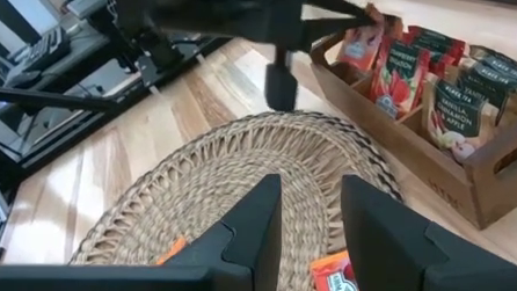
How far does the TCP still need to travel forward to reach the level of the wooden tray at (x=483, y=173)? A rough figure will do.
Counting only the direction the gripper points, the wooden tray at (x=483, y=173) is ahead of the jaw tips by 10 centimeters.
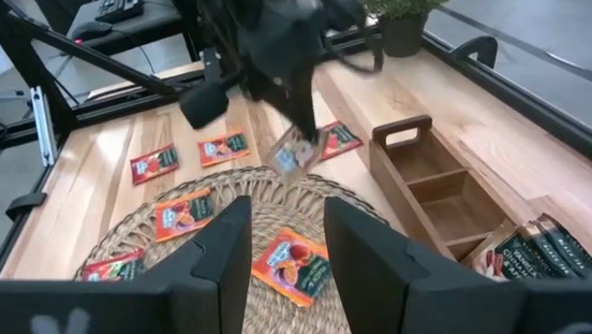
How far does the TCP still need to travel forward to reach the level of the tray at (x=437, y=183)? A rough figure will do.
Counting only the direction the gripper points, the tray at (x=437, y=183) is ahead of the jaw tips by 22 centimeters.
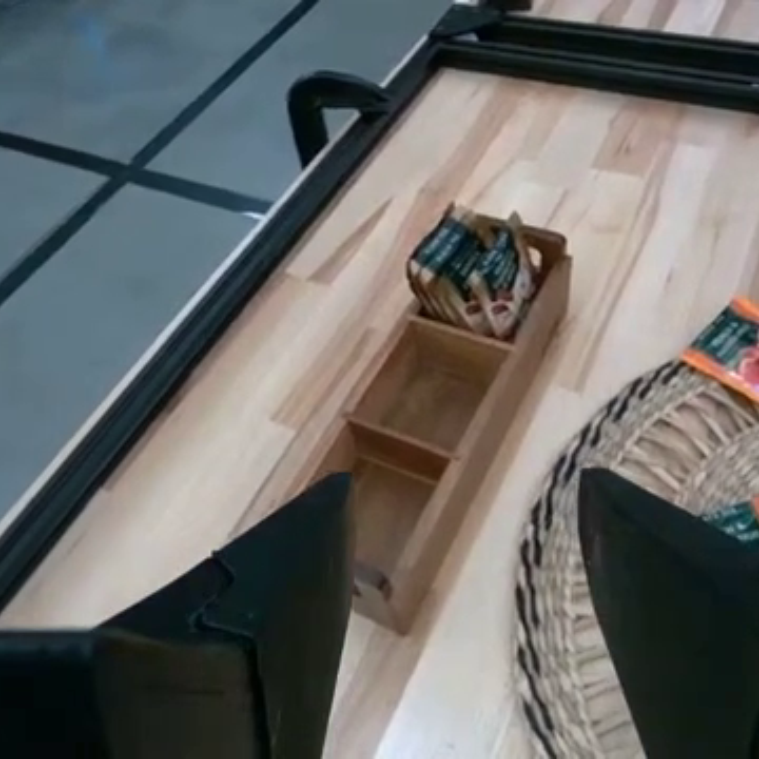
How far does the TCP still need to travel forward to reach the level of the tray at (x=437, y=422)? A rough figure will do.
Counting only the direction the gripper points, the tray at (x=437, y=422) is ahead of the jaw tips by 28 centimeters.
